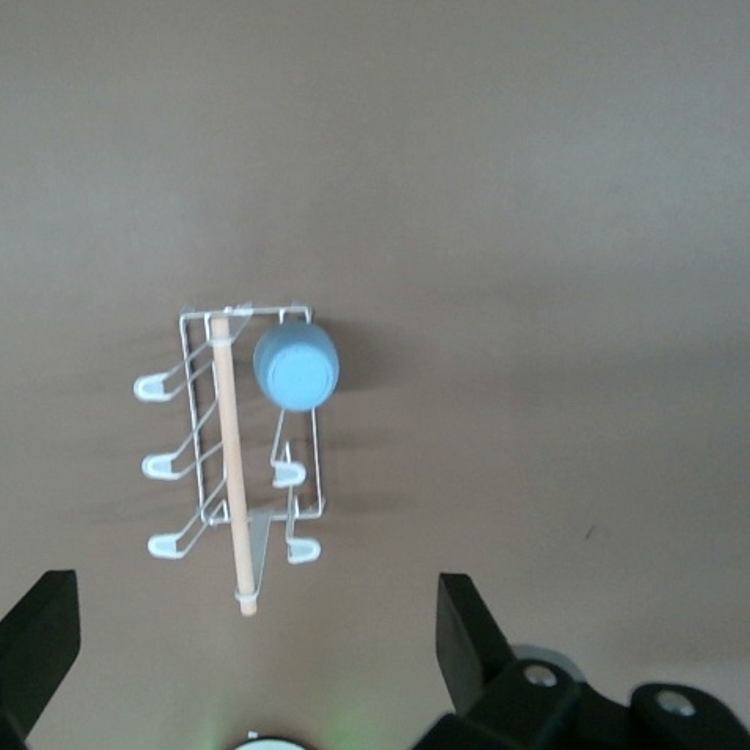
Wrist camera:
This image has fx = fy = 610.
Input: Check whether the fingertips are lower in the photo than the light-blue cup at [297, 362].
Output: yes
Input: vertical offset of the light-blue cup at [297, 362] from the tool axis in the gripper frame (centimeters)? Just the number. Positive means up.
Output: 4.8
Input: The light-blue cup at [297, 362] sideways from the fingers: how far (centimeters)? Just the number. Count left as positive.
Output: -1.1
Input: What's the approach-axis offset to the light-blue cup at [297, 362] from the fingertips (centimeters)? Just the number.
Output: 31.5
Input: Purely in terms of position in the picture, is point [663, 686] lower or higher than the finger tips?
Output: lower
